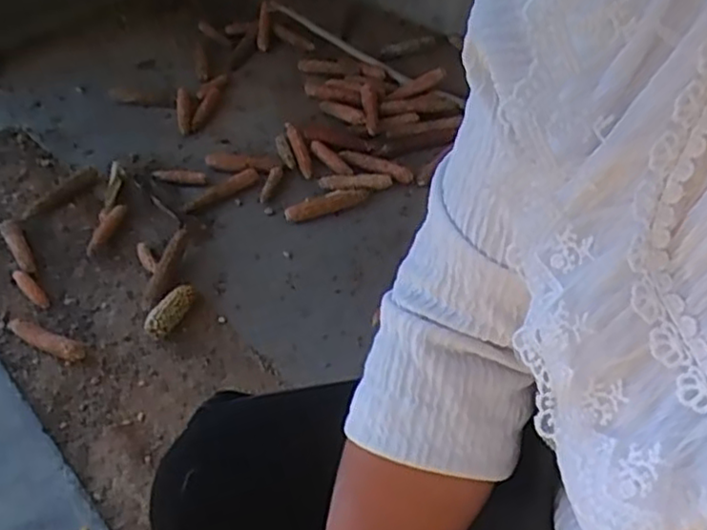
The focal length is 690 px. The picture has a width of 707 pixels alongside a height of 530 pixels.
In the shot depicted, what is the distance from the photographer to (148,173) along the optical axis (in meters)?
1.247

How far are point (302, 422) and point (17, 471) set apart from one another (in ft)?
2.094

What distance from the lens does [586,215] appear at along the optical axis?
252 mm

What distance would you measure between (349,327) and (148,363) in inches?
11.86

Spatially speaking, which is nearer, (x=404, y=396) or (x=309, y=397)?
(x=404, y=396)

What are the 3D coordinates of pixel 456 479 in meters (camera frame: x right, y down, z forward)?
(0.057, 0.118, 0.381)

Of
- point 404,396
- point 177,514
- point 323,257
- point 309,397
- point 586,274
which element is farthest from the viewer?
point 323,257

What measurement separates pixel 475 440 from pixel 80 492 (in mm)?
702

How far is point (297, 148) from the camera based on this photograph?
4.158ft

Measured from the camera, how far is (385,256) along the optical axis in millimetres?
1136

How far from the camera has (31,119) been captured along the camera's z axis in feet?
4.530

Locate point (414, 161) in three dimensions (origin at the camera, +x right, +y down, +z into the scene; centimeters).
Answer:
(11.2, -19.0, 126.8)

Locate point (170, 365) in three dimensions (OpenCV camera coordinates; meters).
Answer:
(-0.267, 0.147, 1.010)

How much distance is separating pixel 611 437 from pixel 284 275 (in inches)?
34.68

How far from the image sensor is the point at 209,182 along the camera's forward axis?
1.218 m

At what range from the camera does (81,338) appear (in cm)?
105.2

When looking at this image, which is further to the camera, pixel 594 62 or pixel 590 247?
pixel 590 247

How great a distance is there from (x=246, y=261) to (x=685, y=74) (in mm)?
946

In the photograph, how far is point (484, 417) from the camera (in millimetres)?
381

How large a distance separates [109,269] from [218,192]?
224 mm

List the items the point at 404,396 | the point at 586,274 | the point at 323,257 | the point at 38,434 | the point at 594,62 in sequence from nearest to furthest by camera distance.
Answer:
the point at 594,62, the point at 586,274, the point at 404,396, the point at 38,434, the point at 323,257

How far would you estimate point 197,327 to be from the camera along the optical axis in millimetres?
1059

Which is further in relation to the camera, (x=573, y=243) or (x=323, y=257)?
(x=323, y=257)
